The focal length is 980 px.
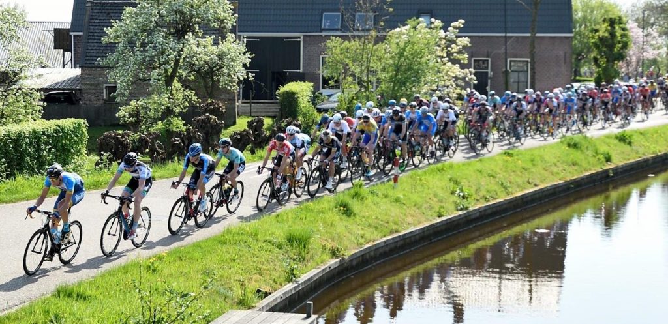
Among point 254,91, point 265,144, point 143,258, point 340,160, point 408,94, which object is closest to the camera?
point 143,258

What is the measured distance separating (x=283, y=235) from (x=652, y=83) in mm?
32865

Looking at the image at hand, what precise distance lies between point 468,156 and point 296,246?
1399 cm

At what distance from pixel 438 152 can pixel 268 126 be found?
1318cm

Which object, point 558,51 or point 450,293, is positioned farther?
point 558,51

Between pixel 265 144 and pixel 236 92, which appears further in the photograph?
pixel 236 92

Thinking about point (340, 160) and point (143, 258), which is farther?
point (340, 160)

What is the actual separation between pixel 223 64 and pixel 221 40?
4.66 metres

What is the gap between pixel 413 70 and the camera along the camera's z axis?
35.7 m

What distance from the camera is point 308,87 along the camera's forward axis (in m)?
41.5

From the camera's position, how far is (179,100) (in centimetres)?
3772

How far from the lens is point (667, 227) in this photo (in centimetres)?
2406

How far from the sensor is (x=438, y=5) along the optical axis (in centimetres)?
5622

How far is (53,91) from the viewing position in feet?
157

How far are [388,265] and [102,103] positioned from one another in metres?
30.2

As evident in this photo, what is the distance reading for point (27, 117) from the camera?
28.3 meters

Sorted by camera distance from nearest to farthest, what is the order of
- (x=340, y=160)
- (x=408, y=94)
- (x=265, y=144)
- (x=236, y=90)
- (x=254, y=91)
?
(x=340, y=160) → (x=265, y=144) → (x=408, y=94) → (x=236, y=90) → (x=254, y=91)

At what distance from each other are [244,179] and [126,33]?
54.3 feet

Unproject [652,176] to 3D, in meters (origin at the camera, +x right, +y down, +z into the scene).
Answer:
(10.95, 0.52, 33.66)

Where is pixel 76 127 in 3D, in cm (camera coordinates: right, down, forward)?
(-608, -82, 2311)

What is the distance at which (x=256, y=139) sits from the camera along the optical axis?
29281 mm

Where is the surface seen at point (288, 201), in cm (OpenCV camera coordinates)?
(-95, 82, 2041)

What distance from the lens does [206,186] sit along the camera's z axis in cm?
2180
